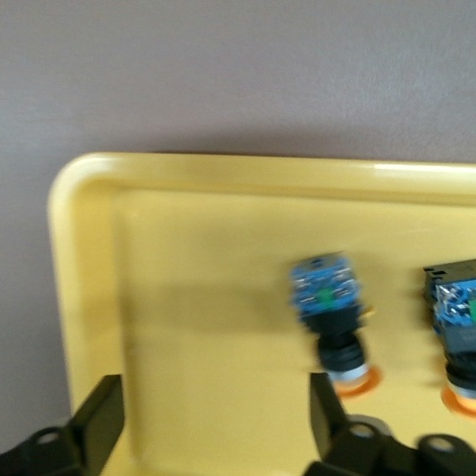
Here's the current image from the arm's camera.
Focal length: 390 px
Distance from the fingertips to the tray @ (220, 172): ten centimetres.
